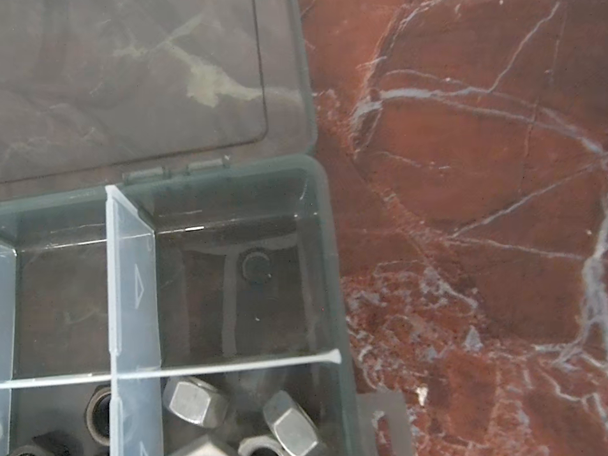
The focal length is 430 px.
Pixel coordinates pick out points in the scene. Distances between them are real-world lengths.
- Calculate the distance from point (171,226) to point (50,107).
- 0.100 metres
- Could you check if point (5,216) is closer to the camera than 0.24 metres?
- yes
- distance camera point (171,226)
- 0.193 metres
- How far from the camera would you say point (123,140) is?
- 0.209 metres
